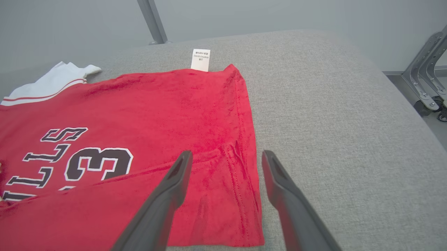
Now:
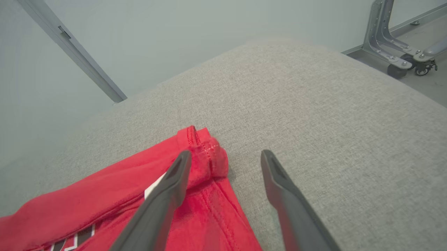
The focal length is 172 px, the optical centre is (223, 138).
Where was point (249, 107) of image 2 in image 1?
[292, 88]
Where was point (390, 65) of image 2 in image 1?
[419, 100]
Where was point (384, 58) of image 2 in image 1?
[416, 92]
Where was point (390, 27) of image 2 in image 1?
[437, 65]
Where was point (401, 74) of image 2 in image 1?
[425, 113]
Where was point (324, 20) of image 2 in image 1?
[379, 34]
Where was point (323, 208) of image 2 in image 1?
[324, 176]
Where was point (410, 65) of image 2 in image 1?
[436, 107]
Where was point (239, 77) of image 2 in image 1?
[290, 60]
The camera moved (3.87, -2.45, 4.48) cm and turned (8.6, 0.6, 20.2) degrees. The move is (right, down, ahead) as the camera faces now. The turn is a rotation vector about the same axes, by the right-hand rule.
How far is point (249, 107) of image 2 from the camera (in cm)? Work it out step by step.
Same point in image 1: (292, 88)
Lens distortion: small
With the camera's turn undone = (292, 88) rotated by (-8.6, -0.6, -20.2) degrees = (271, 95)
Parallax in x = 271 - 249 = 22 px
Pixels from centre = 271 - 223 = 48 px
Depth = (focal length * move right - pixels from centre * move ahead) / parallax = (172 * 3.87 - 48 * 4.48) / 22 = (665.64 - 215.04) / 22 = 450.6 / 22 = 20.5 cm
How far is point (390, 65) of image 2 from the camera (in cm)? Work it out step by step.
Same point in image 1: (419, 100)
Lens distortion: too large to triangulate
Depth by eye ≈ 61.8 cm
